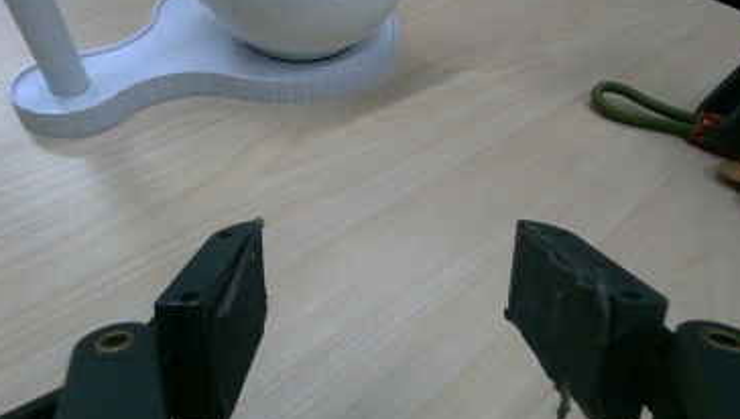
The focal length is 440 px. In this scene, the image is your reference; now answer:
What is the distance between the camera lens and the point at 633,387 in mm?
73

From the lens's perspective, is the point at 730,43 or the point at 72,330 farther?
the point at 730,43

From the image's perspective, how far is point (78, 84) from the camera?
0.229 m

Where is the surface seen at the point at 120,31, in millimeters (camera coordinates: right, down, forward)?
(-172, -123, 299)

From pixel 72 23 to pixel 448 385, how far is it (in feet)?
1.096

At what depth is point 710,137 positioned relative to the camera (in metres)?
0.282

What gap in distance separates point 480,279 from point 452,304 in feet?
0.067

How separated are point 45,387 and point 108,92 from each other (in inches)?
6.14

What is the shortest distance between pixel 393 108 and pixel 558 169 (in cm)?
10.4

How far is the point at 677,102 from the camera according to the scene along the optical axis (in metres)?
0.329

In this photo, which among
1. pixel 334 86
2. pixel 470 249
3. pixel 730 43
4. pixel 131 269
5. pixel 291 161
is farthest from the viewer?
pixel 730 43

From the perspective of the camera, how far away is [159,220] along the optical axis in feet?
0.652

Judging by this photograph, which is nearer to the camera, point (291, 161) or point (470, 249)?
point (470, 249)

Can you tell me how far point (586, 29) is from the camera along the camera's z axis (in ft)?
1.289

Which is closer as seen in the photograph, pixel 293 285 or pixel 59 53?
pixel 293 285

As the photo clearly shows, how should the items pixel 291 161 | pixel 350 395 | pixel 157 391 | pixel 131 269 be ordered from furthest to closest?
pixel 291 161 → pixel 131 269 → pixel 350 395 → pixel 157 391

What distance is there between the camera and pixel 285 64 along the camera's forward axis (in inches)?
10.66

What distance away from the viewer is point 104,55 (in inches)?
10.07

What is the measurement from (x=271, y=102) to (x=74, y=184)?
115 millimetres

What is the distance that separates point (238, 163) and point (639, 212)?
218 mm

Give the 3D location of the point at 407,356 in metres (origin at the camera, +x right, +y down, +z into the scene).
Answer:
(0.015, 0.058, 0.172)

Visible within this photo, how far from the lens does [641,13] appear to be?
0.430m

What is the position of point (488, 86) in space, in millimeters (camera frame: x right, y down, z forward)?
(82, -85, 310)
